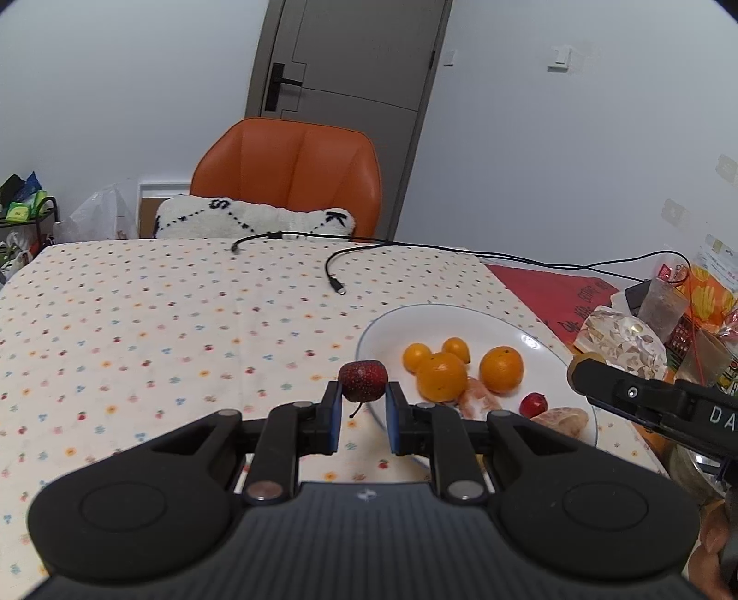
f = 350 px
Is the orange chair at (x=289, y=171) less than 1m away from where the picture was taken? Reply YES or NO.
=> YES.
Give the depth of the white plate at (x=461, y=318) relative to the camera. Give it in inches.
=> 12.7in.
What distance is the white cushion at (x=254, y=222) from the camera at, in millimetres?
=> 712mm.
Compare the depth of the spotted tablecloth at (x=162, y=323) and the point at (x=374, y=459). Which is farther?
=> The spotted tablecloth at (x=162, y=323).
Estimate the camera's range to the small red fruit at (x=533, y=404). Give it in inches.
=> 9.9in.
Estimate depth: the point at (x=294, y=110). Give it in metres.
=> 1.363m.
